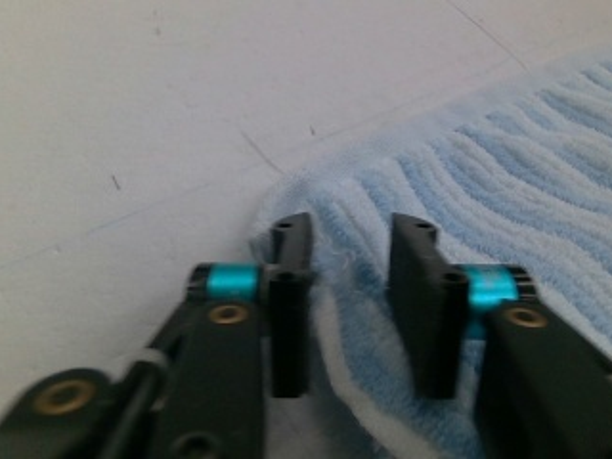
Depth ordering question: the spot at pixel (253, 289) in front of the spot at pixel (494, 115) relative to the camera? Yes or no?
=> Yes
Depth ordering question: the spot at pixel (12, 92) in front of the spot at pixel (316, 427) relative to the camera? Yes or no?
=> No
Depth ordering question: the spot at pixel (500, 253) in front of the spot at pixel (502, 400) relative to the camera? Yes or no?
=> No
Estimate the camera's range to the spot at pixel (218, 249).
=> The distance from the camera to the spot at pixel (218, 249) is 11.4 centimetres.
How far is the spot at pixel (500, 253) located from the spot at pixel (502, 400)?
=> The spot at pixel (500, 253) and the spot at pixel (502, 400) are 5.9 centimetres apart.
